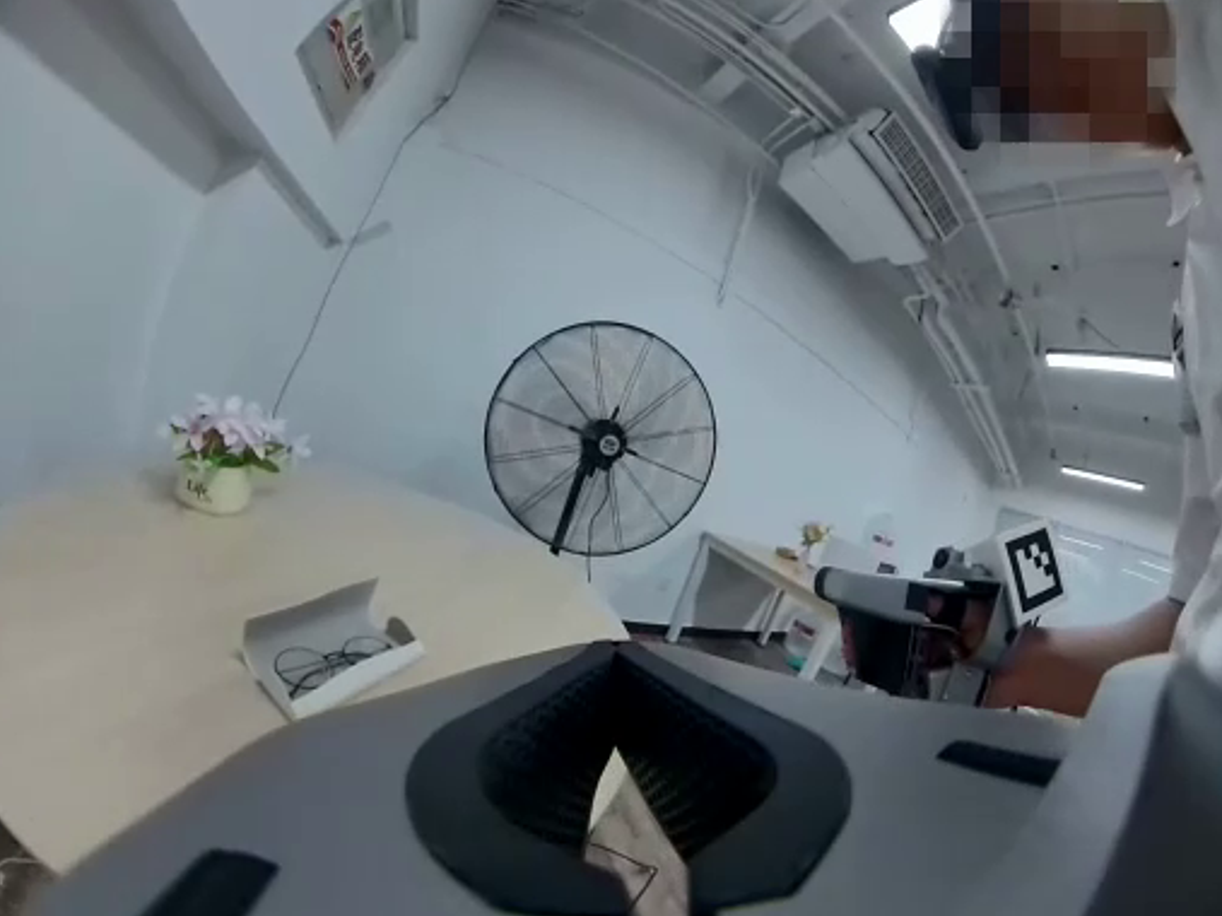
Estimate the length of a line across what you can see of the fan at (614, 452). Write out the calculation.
Physical span ≈ 77.4 cm
Edge pixels: (519, 357), (681, 519)
Span in the image = √((681 − 519)² + (519 − 357)²) = 229 px
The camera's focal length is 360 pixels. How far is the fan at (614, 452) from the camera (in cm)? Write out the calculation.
Depth = focal length × physical span / span in the image = 360 × 77.4 / 229 = 121.7 cm
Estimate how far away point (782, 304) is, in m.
2.14
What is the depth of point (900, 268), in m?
2.25
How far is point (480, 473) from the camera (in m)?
1.66
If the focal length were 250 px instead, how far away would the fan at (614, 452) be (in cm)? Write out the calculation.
Depth = focal length × physical span / span in the image = 250 × 77.4 / 229 = 84.5 cm
